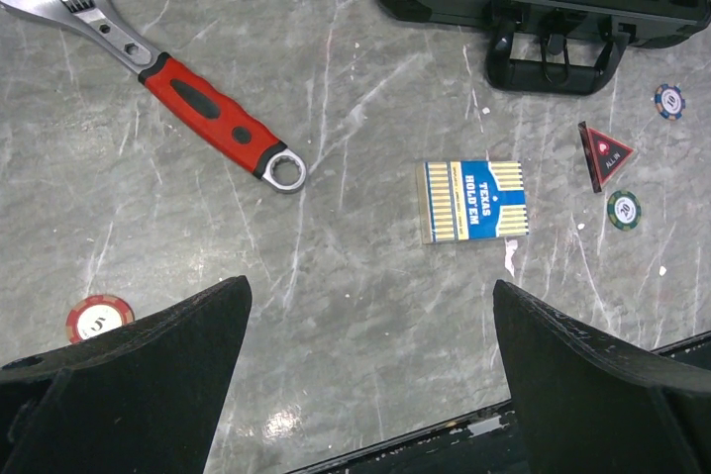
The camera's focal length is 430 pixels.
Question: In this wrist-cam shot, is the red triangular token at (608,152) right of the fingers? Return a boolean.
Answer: True

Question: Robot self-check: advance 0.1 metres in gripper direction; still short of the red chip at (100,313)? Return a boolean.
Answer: False

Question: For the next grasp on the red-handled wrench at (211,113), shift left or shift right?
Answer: It's left for the red-handled wrench at (211,113).

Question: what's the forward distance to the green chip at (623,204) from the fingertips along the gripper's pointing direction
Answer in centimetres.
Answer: 21 centimetres from the fingertips.

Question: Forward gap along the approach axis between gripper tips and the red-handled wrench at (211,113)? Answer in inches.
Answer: 7 inches in the pointing direction.

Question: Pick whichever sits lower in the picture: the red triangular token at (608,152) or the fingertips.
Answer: The fingertips are lower in the picture.

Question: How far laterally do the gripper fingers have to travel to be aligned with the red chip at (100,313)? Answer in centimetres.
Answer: That's 19 centimetres left.

